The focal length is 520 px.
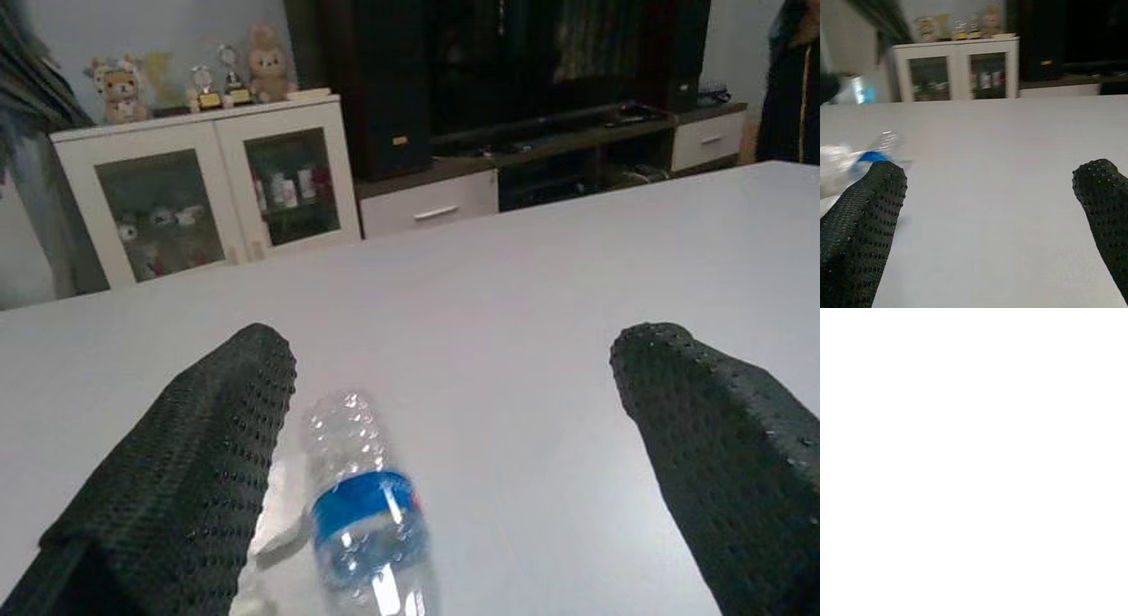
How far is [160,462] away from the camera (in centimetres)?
6.1

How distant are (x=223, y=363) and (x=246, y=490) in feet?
0.064

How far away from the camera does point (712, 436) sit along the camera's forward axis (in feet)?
0.242

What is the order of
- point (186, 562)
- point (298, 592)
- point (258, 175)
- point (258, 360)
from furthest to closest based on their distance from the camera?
point (258, 175) > point (298, 592) > point (258, 360) > point (186, 562)

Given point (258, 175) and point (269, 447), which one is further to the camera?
point (258, 175)

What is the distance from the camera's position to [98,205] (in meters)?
1.100

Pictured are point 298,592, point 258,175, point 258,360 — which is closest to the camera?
point 258,360

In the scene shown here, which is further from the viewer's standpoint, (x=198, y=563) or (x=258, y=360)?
(x=258, y=360)

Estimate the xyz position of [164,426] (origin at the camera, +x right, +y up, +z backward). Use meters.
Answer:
(-0.032, -0.015, -0.066)

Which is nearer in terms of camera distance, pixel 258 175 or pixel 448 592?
pixel 448 592

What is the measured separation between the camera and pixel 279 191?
131.4 centimetres

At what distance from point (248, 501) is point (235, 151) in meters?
1.262

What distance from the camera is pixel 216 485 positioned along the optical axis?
6.8cm

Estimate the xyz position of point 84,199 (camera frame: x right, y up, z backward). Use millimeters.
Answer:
(-697, 230, -1085)

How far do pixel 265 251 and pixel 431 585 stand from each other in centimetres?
118.5

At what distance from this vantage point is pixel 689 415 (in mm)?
80

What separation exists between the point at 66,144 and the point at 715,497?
4.185 feet

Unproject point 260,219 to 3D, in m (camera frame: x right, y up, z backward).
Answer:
(-0.383, 0.222, -1.283)

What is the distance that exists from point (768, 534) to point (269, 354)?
0.252 ft

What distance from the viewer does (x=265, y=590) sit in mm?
223

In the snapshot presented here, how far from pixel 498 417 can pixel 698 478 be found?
0.266m

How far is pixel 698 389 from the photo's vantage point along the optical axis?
0.077 meters

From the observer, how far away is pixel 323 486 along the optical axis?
0.757ft
